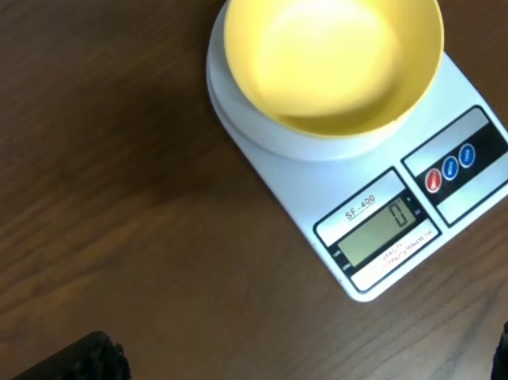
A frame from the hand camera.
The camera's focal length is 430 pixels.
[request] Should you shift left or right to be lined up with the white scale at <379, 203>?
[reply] Going by the photo, right.
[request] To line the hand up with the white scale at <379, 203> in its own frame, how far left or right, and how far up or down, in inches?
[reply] Move 1.8 inches right and 2.1 inches down.
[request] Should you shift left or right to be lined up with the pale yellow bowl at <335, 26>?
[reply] Going by the photo, right.
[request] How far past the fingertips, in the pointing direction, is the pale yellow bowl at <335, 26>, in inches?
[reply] About 9.1 inches along the axis.
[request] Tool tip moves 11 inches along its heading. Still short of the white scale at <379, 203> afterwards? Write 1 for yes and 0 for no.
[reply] 0
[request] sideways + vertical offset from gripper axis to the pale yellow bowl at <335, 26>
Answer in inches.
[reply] Move 0.6 inches right and 2.0 inches up.
